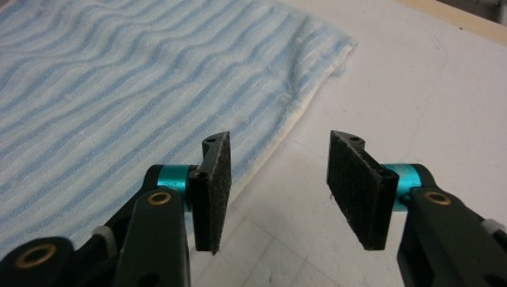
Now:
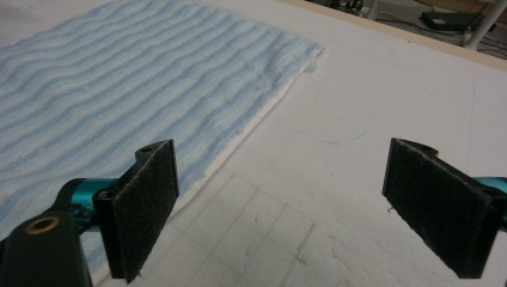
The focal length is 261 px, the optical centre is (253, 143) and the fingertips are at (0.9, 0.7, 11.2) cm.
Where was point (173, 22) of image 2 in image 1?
[172, 3]
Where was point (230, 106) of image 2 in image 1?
[245, 125]
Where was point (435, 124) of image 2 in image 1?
[487, 151]
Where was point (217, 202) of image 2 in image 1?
[225, 255]
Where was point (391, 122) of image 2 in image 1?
[434, 147]
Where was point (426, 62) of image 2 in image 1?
[481, 59]
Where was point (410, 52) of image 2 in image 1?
[462, 44]
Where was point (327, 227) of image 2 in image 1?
out of view
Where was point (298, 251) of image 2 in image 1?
out of view
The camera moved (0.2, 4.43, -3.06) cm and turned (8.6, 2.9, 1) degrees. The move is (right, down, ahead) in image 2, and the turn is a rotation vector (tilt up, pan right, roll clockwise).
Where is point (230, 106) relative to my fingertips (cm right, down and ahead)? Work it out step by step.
Match in image 1: (245, 125)
Lens distortion: small
With the camera's turn undone = (245, 125) rotated by (-8.6, -2.9, -1) degrees = (232, 165)
Disparity in y = 165 − 106 = 59 px
Pixels from centre = 165 − 143 = 22 px
Depth = (focal length × move down − pixels from centre × move ahead) ÷ disparity = (261 × 4.43 − 22 × (-3.06)) ÷ 59 = (1156.23 − (-67.32)) ÷ 59 = 1223.55 ÷ 59 = 20.7 cm
Right of the camera = (x − centre x) × depth ÷ focal length = (230 − 253) × 20.7 ÷ 261 = -1.8 cm
Down from the camera = (y − centre y) × depth ÷ focal length = (106 − 143) × 20.7 ÷ 261 = -2.9 cm
Offset = (right, down, depth) − fingertips = (-1.8, -2.9, 20.7) − (0.9, 0.7, 11.2) = (-2.7, -3.6, 9.5) cm
Would closing now pinch that exact spot? no
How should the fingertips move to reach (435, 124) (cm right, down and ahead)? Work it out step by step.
Match in image 1: (487, 151)
Lens distortion: small
With the camera's turn undone = (487, 151) rotated by (-8.6, -2.9, -1) degrees = (468, 186)
Disparity in y = 186 − 124 = 62 px
Pixels from centre = 186 − 143 = 43 px
Depth = (focal length × move down − pixels from centre × move ahead) ÷ disparity = (261 × 4.43 − 43 × (-3.06)) ÷ 62 = (1156.23 − (-131.58)) ÷ 62 = 1287.81 ÷ 62 = 20.8 cm
Right of the camera ≈ 14.7 cm
Down from the camera ≈ -1.5 cm
Offset = (right, down, depth) − fingertips = (14.7, -1.5, 20.8) − (0.9, 0.7, 11.2) = (13.8, -2.2, 9.6) cm
Would closing now pinch that exact spot? no
